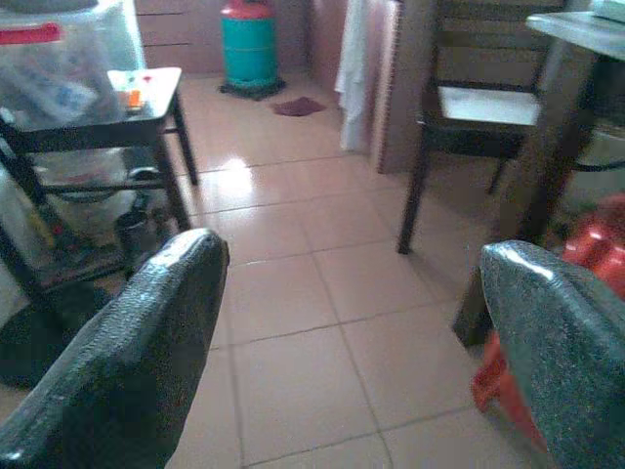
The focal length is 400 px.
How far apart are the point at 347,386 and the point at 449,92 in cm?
86.2

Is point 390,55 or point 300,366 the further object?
point 390,55

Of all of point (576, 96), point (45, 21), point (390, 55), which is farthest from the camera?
point (390, 55)

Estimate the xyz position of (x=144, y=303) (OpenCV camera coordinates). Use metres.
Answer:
(-0.028, 0.012, 0.065)

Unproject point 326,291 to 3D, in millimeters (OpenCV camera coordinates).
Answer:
(38, 169, 1084)

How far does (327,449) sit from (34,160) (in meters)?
1.007

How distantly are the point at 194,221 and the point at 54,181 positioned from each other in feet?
1.353

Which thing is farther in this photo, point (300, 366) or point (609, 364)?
point (300, 366)

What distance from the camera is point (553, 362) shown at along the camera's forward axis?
2.84 inches

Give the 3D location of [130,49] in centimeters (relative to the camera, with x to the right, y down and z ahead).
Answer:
(-50.4, -49.9, 109.0)

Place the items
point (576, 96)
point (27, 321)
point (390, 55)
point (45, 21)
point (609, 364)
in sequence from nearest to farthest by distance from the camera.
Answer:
point (609, 364), point (576, 96), point (45, 21), point (27, 321), point (390, 55)

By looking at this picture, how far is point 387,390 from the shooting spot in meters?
0.879

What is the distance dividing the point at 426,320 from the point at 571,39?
68.2cm

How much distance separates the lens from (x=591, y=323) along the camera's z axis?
0.063 m

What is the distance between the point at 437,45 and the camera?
120.8 cm

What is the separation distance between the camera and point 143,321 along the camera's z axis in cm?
6.2

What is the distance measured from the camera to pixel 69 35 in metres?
0.821

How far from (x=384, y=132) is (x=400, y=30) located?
0.338m

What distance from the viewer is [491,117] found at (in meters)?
1.006

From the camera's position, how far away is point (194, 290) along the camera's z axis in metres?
0.078

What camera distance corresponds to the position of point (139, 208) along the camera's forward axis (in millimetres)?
1071

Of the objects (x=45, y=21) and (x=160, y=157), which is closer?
(x=45, y=21)

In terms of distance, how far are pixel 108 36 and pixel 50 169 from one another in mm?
388
